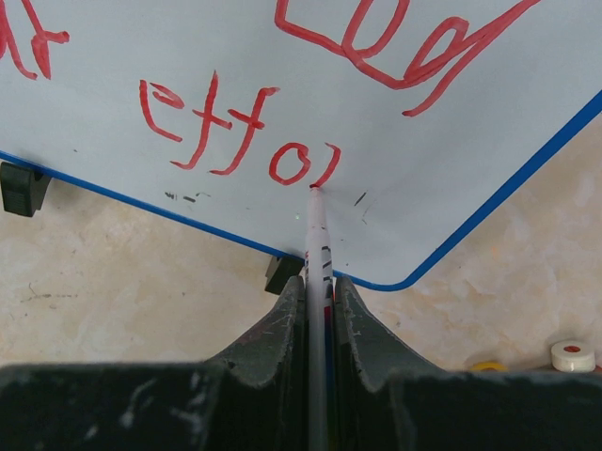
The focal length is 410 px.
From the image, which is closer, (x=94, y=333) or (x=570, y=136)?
(x=570, y=136)

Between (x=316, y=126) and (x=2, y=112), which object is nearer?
(x=316, y=126)

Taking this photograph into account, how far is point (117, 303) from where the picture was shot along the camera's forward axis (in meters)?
0.261

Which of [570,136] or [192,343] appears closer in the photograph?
[570,136]

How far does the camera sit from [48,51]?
0.165m

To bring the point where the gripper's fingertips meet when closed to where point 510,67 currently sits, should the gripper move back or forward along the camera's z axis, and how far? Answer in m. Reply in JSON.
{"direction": "back", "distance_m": 0.026}

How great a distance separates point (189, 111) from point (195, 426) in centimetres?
15.7

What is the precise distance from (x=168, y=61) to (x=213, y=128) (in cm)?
3.1

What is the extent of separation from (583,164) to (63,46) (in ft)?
1.016

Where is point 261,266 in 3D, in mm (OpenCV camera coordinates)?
(-24, 26, 264)

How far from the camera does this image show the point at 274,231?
8.69 inches

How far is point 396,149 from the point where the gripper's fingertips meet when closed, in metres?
0.060

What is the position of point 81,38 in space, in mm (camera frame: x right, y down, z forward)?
(-81, -69, 156)

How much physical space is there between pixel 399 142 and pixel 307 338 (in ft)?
0.322

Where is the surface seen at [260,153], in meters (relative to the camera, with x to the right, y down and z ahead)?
(-0.017, -0.031, 0.179)

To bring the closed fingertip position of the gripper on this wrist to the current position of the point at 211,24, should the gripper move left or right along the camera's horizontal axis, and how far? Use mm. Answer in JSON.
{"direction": "left", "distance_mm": 39}

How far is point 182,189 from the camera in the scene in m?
0.211

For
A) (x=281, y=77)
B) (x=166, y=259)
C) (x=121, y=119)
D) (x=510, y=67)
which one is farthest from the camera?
(x=166, y=259)

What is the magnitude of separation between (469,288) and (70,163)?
0.253 metres

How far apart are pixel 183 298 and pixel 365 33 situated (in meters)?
0.197

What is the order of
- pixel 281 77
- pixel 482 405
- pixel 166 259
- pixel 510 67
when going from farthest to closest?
pixel 166 259 > pixel 281 77 > pixel 510 67 > pixel 482 405

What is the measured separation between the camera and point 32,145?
212mm

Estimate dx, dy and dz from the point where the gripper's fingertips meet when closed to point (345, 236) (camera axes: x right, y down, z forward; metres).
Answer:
(0.015, -0.016, 0.060)

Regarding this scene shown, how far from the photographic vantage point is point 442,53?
12.5cm

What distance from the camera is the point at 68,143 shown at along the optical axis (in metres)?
0.205

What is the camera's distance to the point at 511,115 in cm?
13.5

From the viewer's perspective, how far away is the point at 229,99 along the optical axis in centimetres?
16.0
